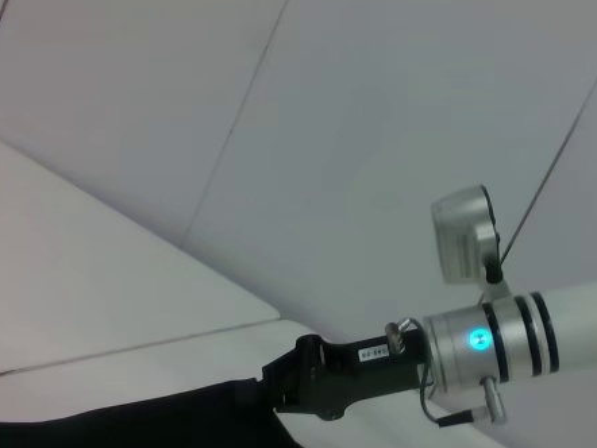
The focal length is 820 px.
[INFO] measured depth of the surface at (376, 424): 766 millimetres.
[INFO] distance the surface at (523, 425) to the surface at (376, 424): 197 millimetres.
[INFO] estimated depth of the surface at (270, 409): 626 millimetres.
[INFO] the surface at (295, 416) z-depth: 701 millimetres.
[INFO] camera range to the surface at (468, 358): 555 millimetres.
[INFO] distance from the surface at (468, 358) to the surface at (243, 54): 537 millimetres.
